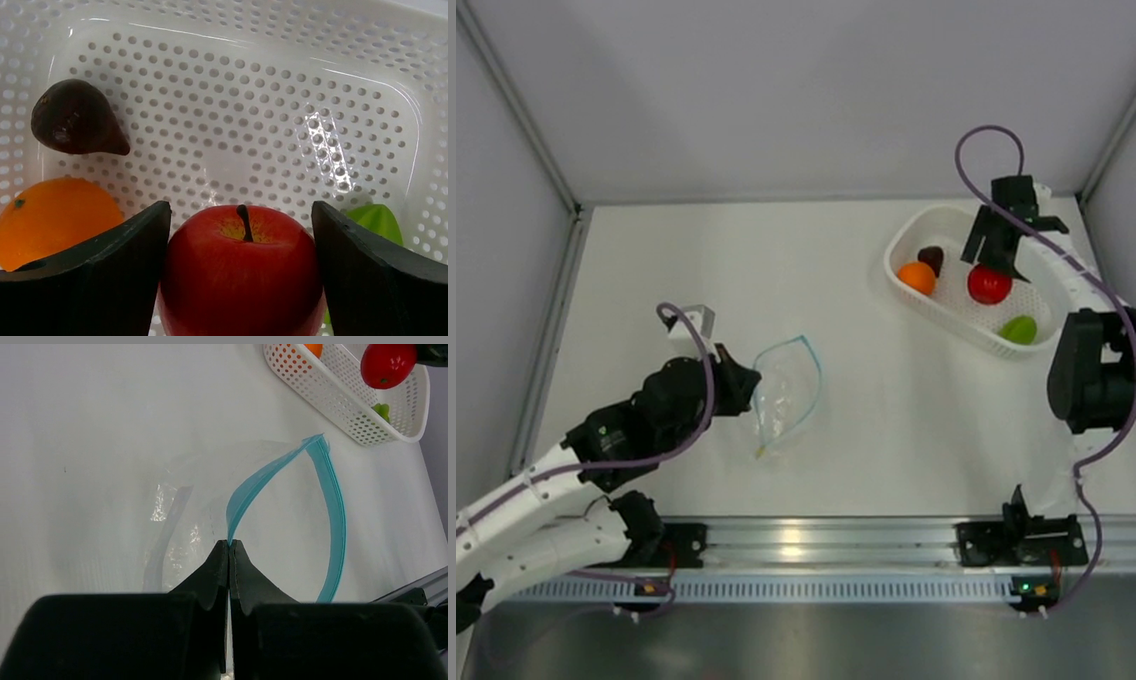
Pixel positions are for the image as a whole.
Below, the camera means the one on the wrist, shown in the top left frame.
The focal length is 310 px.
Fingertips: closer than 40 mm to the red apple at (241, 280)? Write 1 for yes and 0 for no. 0
